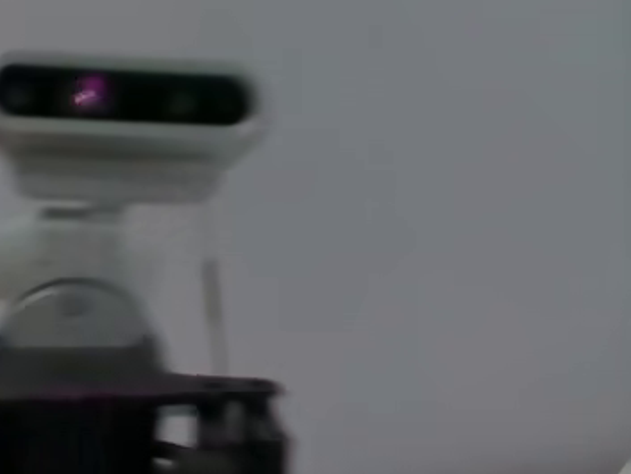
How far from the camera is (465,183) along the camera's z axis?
0.792 m

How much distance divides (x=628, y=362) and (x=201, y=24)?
40.7 centimetres

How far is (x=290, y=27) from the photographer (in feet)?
2.468

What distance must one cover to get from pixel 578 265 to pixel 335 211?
188mm

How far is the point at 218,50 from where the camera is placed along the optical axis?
74.7 centimetres

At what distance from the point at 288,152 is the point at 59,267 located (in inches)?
14.89

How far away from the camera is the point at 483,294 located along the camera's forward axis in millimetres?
809

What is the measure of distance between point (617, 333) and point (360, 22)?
30.4cm

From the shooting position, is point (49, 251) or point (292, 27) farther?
point (292, 27)

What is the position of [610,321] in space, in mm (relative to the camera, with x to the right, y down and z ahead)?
(221, 63, 827)

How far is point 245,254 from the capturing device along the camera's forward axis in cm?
77.5

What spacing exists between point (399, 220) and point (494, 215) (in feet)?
0.231

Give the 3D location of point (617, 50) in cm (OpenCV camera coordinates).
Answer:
(21.5, -13.3, 79.0)

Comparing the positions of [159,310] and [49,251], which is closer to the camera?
[49,251]

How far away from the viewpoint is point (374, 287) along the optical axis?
795mm

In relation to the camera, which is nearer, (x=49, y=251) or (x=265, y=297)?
(x=49, y=251)

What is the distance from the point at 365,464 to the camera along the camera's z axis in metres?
0.816

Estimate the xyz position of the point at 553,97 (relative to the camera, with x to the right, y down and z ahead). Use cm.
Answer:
(17.0, -10.0, 79.0)

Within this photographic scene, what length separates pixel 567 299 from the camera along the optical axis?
81.9 centimetres

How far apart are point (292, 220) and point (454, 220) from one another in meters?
0.120

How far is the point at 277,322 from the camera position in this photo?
788 mm
